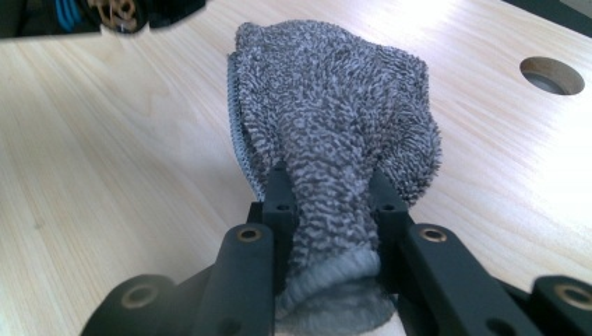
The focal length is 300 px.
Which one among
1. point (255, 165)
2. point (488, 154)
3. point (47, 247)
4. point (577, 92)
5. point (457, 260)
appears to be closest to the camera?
point (457, 260)

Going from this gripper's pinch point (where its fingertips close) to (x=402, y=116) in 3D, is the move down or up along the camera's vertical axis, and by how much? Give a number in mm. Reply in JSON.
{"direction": "up", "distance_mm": 24}

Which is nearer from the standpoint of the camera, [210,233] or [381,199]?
[381,199]

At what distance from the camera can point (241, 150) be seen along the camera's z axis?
111 millimetres

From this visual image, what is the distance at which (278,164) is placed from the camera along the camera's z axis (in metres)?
0.094

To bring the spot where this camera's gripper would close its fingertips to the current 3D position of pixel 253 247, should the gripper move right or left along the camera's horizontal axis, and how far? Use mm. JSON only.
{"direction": "left", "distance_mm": 18}

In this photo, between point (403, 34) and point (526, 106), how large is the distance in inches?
4.76

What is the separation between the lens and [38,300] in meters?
0.151

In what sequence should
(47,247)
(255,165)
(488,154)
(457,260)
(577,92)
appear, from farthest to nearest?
(577,92) → (488,154) → (47,247) → (255,165) → (457,260)

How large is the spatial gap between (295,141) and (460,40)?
0.882 ft

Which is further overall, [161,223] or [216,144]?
[216,144]

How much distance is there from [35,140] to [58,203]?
60mm

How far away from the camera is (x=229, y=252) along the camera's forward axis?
0.206ft

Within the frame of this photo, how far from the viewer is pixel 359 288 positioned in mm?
72

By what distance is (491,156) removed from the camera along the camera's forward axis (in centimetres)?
20.8

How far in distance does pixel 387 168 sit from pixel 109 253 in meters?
0.155

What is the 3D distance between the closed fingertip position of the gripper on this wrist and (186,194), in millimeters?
107

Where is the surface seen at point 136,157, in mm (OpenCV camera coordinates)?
(-106, -7, 201)

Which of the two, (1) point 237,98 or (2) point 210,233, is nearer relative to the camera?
(1) point 237,98

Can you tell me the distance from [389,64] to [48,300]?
196 mm

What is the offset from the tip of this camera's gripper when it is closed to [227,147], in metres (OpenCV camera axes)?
(-0.055, -0.020, 0.095)

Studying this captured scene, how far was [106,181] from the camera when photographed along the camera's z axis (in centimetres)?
19.0

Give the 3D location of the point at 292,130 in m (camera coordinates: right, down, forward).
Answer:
(-0.001, -0.011, 0.092)

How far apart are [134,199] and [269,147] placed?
5.01 inches

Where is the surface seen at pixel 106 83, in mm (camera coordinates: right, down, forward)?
(-150, -67, 240)

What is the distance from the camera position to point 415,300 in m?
0.063

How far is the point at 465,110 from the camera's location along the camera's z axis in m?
0.231
